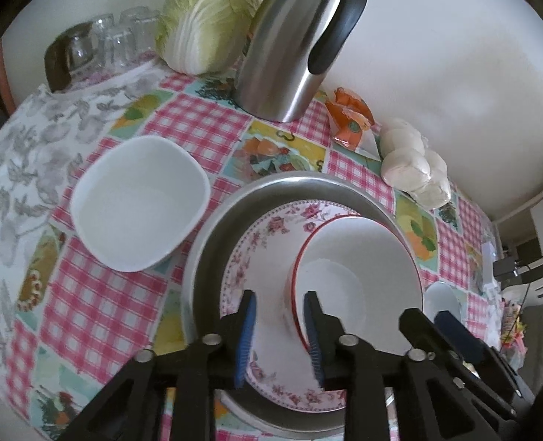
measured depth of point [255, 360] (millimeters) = 144
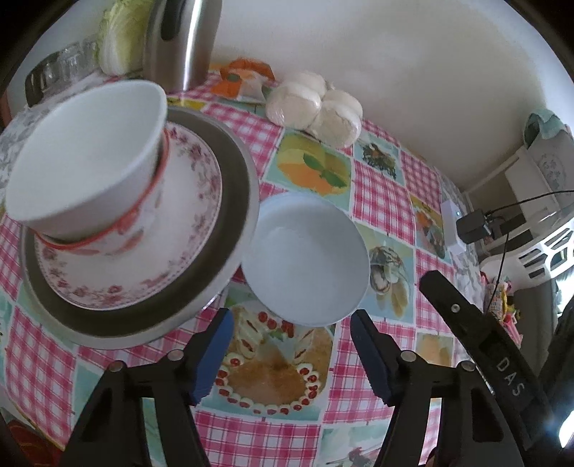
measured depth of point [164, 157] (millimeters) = 107
